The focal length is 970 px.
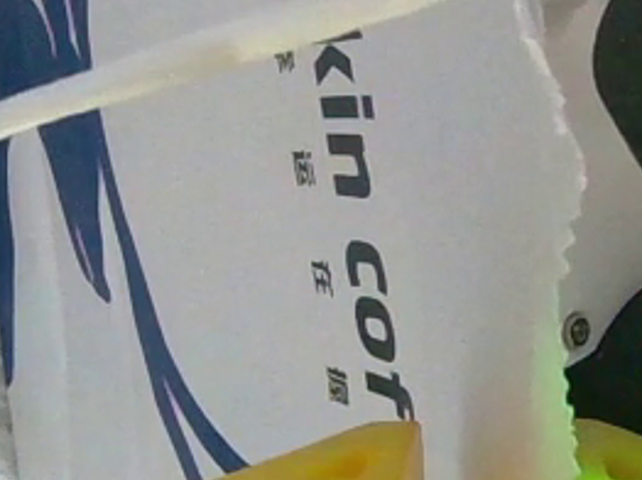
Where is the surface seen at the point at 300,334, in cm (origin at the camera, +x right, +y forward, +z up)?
(-0.2, 12.7, -1.2)

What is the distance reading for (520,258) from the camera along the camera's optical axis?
3.01 inches

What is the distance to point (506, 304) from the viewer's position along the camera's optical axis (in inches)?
3.14

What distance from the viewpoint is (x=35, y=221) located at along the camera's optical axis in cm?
25.9

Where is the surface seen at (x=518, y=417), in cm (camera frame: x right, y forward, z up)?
(1.7, 8.1, -1.5)

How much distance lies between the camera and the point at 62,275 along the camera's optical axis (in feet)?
0.799

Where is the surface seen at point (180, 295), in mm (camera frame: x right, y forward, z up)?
(-23, 168, -9)

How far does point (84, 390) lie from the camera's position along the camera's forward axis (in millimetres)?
245

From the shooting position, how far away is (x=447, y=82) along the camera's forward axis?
0.271ft

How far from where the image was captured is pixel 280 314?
0.431 ft

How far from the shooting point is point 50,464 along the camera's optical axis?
0.300 meters

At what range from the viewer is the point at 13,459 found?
0.343 m
